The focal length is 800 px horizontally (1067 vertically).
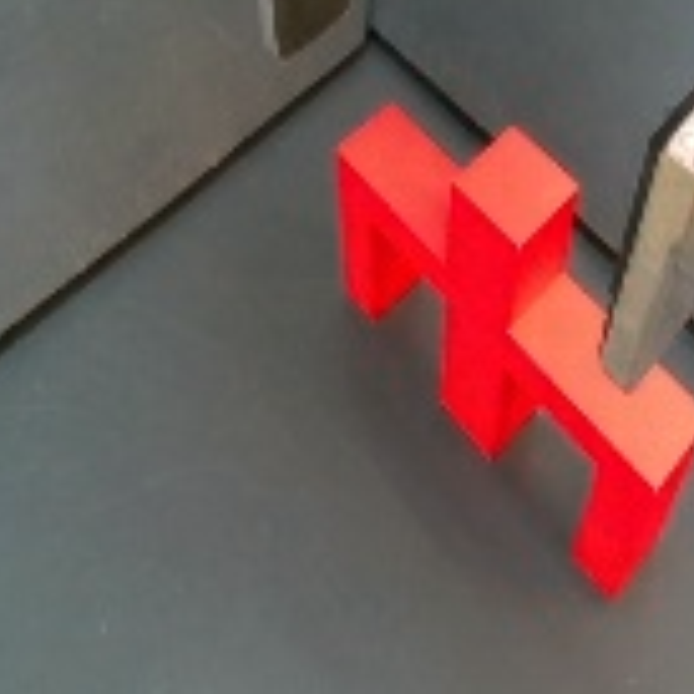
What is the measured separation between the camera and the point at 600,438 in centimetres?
25.3

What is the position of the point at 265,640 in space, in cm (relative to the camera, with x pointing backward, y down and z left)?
(-29.9, 8.1, 2.9)

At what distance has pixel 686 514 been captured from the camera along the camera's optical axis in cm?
31.1

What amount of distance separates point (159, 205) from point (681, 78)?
9.69 inches

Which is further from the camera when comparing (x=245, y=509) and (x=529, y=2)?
(x=529, y=2)

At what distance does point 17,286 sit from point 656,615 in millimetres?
286

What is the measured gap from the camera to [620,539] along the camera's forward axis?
271mm

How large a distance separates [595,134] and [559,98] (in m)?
0.023

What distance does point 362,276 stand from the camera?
34.6 cm

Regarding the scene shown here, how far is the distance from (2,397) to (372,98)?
0.213m

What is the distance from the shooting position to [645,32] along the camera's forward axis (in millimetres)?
350

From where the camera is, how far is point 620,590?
293mm

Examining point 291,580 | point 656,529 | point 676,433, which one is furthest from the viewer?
point 291,580

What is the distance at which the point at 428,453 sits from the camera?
330 millimetres

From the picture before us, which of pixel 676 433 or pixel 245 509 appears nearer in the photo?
pixel 676 433

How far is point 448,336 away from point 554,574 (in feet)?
0.263

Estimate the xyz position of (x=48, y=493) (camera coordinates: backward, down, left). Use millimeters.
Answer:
(-331, 44, 120)

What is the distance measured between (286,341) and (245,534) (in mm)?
71

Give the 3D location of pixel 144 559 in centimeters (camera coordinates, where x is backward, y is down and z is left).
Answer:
(-31.5, 6.2, 7.8)

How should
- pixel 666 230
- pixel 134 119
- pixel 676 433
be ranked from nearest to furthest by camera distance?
pixel 666 230 → pixel 676 433 → pixel 134 119

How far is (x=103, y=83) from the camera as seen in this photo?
1.218ft

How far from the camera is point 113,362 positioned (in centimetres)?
35.8

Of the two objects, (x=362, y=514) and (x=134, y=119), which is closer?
(x=362, y=514)
